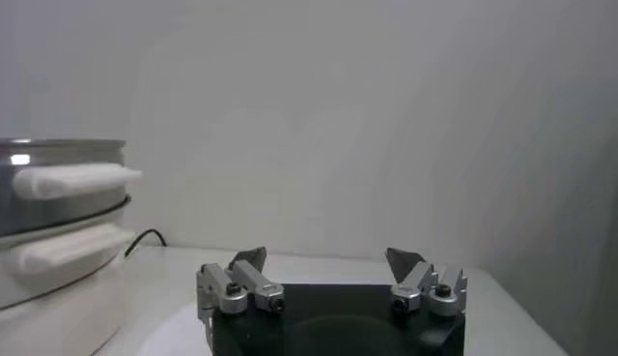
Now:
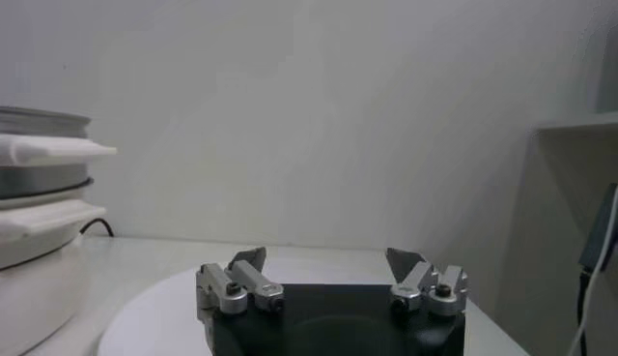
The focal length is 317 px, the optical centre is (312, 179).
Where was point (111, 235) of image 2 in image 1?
[164, 244]
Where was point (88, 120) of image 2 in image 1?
[121, 143]
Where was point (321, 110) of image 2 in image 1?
[366, 114]
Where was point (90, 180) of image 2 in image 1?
[127, 199]
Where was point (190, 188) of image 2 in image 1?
[234, 198]
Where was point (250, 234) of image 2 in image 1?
[294, 246]
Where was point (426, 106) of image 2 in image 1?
[490, 103]
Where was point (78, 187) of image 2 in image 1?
[112, 210]
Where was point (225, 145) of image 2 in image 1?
[267, 154]
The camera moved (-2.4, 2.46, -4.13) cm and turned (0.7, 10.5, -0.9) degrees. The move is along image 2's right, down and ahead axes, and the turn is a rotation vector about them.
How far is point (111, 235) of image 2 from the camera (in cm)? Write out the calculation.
In image 1: (164, 244)
Lens distortion: small
Corrected for the turn = (164, 244) rotated by (-0.7, -10.5, 0.9) degrees = (84, 253)
Shift in x = 84 - 111 = -27 px
Pixels from centre = 84 - 312 = -228 px
Depth = (focal length * move right - pixels from centre * move ahead) / shift = (317 * (-2.4) - (-228) * (-4.13)) / (-27) = (-760.8 - 941.64) / (-27) = -1702.44 / (-27) = 63.1 cm
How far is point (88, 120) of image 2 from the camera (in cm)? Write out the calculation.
In image 1: (121, 143)
Lens distortion: small
Corrected for the turn = (121, 143) rotated by (-0.7, -10.5, 0.9) degrees = (32, 138)
Shift in x = 32 - 88 = -56 px
Pixels from centre = 32 - 312 = -280 px
Depth = (focal length * move right - pixels from centre * move ahead) / shift = (317 * (-2.4) - (-280) * (-4.13)) / (-56) = (-760.8 - 1156.4) / (-56) = -1917.2 / (-56) = 34.2 cm
